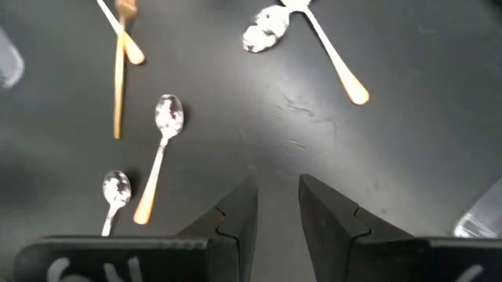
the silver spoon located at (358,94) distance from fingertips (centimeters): 24.8
